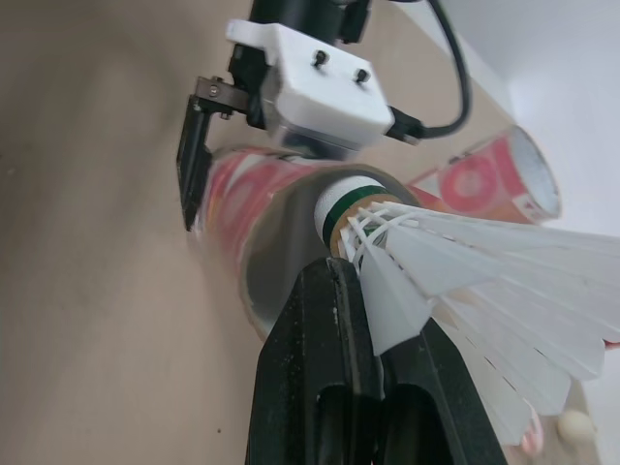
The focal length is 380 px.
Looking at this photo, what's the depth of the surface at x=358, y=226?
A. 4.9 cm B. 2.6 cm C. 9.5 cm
C
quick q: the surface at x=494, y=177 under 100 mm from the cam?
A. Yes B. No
B
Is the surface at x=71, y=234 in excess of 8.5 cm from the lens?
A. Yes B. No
A
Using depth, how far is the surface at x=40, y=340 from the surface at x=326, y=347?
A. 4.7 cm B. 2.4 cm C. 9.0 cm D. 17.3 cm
D
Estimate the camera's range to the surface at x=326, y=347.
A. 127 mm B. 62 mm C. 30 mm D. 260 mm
B
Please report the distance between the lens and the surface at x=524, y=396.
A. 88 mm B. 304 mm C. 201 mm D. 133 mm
A
